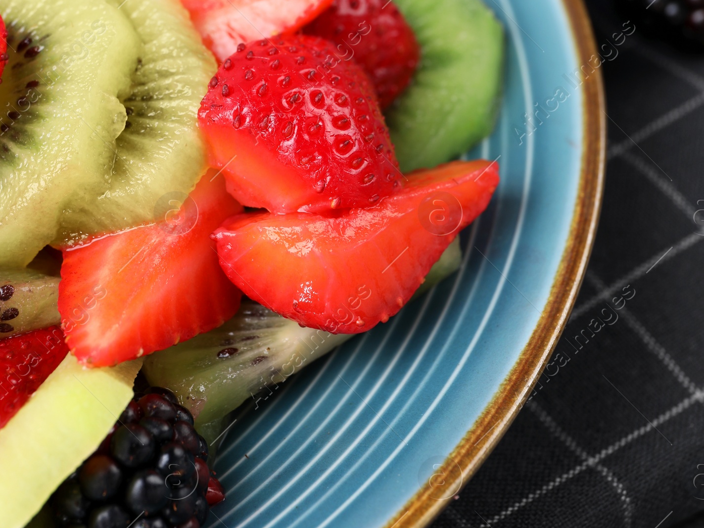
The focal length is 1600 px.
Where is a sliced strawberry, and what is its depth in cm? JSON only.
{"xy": [353, 250], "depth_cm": 22.1}
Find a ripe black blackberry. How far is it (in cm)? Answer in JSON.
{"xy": [138, 494], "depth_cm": 21.0}
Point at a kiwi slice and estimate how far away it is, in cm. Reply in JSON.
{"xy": [37, 108], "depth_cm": 22.9}
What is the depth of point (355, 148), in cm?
22.4
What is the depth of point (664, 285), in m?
0.275
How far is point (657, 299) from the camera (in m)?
0.273
